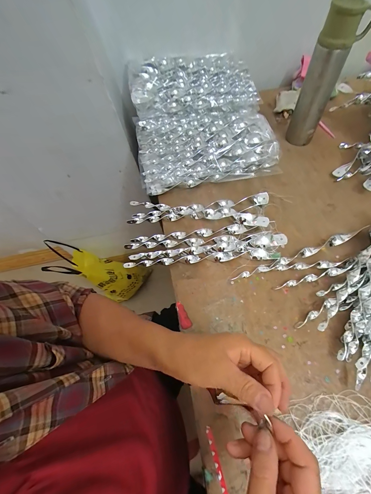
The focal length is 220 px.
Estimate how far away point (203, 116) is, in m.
0.468
